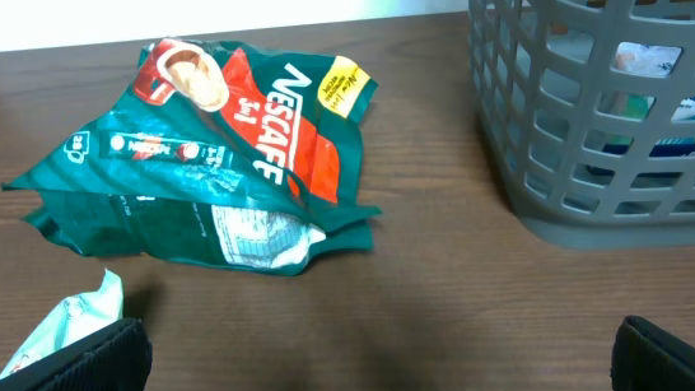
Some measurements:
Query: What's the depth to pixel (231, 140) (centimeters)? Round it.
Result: Roughly 26 centimeters.
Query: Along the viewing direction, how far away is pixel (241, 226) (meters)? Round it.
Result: 0.25 meters.
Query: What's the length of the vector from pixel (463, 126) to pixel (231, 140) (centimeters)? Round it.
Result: Estimated: 22 centimeters.
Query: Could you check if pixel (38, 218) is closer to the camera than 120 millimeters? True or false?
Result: false
